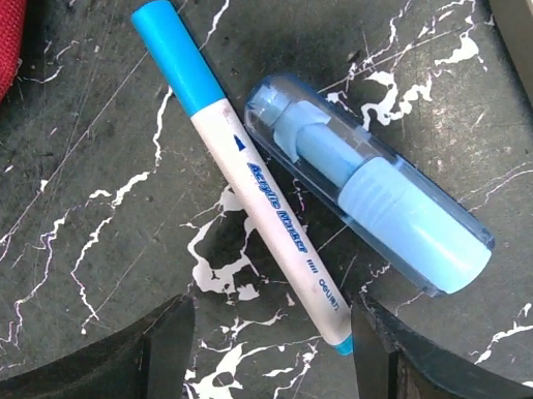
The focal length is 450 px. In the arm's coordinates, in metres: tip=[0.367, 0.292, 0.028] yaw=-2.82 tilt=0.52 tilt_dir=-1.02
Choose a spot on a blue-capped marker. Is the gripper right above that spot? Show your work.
Blue-capped marker: at (159, 27)
Spot straight below the gripper: (275, 290)
Gap right in the picture ≈ -0.028 m
Gap up in the picture ≈ 0.083 m
Picture right, in the arm's axes = (cos(yaw), sin(yaw)) = (cos(-2.82), sin(-2.82)) = (-0.949, -0.316)
Picture up, in the arm's axes = (-sin(yaw), cos(yaw)) = (0.316, -0.949)
Move = gap right * picture right + gap up * picture up = -0.028 * (-0.949, -0.316) + 0.083 * (0.316, -0.949) = (0.053, -0.070) m
Goal = tip + move = (0.367, 0.292) + (0.053, -0.070) = (0.420, 0.222) m
Length of the move = sqrt(0.053^2 + (-0.070)^2) = 0.088 m
Lined up (within 0.02 m)? 0.088 >= 0.02, so no
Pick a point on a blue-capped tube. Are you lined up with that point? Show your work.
Blue-capped tube: at (391, 205)
Spot straight below the gripper: (275, 290)
Gap right in the picture ≈ 0.036 m
Gap up in the picture ≈ 0.036 m
Picture right, in the arm's axes = (cos(yaw), sin(yaw)) = (cos(-2.82), sin(-2.82)) = (-0.949, -0.316)
Picture up, in the arm's axes = (-sin(yaw), cos(yaw)) = (0.316, -0.949)
Move = gap right * picture right + gap up * picture up = 0.036 * (-0.949, -0.316) + 0.036 * (0.316, -0.949) = (-0.023, -0.046) m
Goal = tip + move = (0.367, 0.292) + (-0.023, -0.046) = (0.344, 0.246) m
Length of the move = sqrt((-0.023)^2 + (-0.046)^2) = 0.051 m
Lined up (within 0.02 m)? 0.051 >= 0.02, so no
